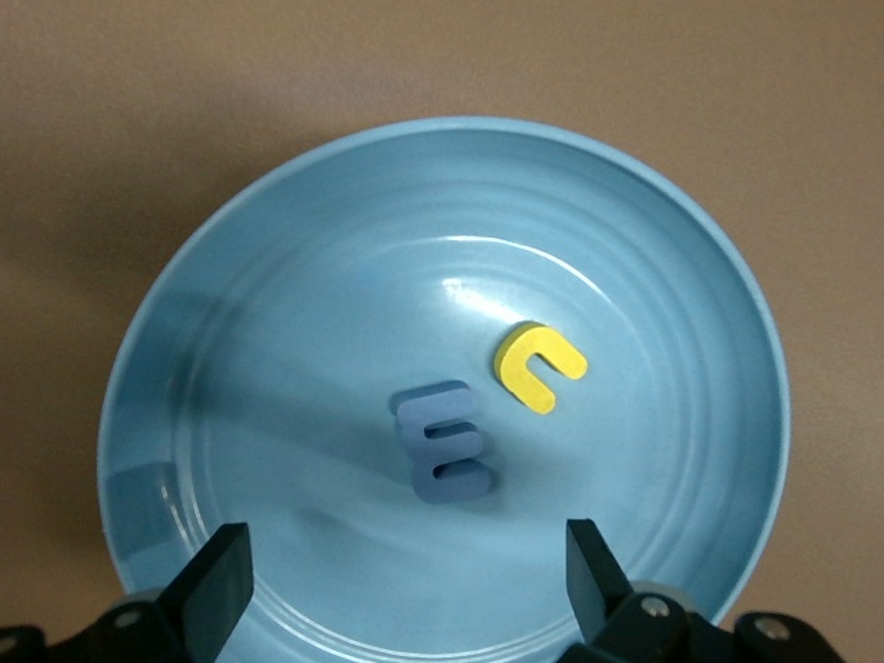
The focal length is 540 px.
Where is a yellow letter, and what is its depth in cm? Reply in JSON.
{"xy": [517, 359], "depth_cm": 15.9}
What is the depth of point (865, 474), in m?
0.199
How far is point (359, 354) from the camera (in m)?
0.160
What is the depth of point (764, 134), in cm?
16.7
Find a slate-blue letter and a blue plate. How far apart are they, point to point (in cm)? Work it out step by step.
Slate-blue letter: at (444, 444), depth ≈ 16.4 cm
Blue plate: at (181, 402), depth ≈ 15.0 cm
Difference across the image ≈ 7.5 cm
Depth difference = 16.4 − 15.0 = 1.4 cm
Straight-line distance = √(difference across the image² + depth difference²) = √(7.5² + 1.4²) = 7.6 cm
